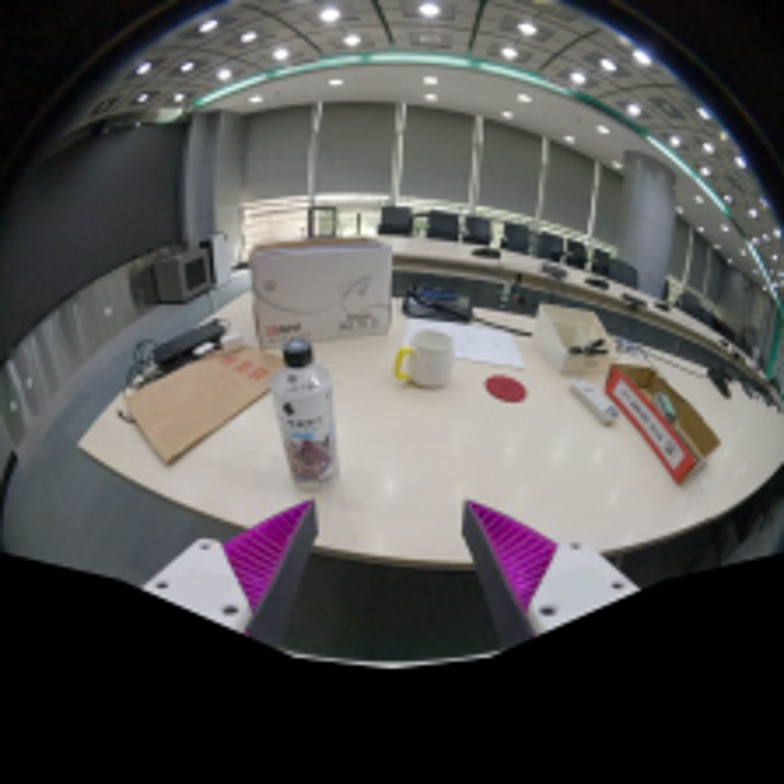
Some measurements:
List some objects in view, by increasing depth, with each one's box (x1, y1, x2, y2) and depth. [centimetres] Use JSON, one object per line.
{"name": "clear plastic bottle", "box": [273, 340, 336, 490], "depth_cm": 28.6}
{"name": "brown paper envelope", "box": [130, 346, 284, 466], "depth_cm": 47.9}
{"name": "white mug", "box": [396, 329, 455, 388], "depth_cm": 53.2}
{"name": "white power strip", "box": [570, 378, 620, 424], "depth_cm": 53.3}
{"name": "red round coaster", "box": [486, 374, 528, 402], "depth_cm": 59.9}
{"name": "white cardboard box", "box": [248, 238, 392, 346], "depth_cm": 62.4}
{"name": "beige open box", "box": [532, 304, 616, 374], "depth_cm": 70.2}
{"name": "white paper sheet", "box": [402, 318, 525, 371], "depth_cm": 75.3}
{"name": "black office chair", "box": [609, 259, 637, 290], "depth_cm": 260.5}
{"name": "black office chair", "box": [378, 206, 413, 238], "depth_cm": 409.3}
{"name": "black office chair", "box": [427, 210, 458, 242], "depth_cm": 429.6}
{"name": "black office chair", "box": [462, 217, 490, 245], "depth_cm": 441.3}
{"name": "black office chair", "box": [500, 224, 528, 256], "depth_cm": 443.1}
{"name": "black office chair", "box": [536, 231, 564, 262], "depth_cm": 447.7}
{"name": "black office chair", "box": [567, 242, 588, 270], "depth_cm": 460.6}
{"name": "black office chair", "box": [592, 248, 609, 276], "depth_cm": 465.0}

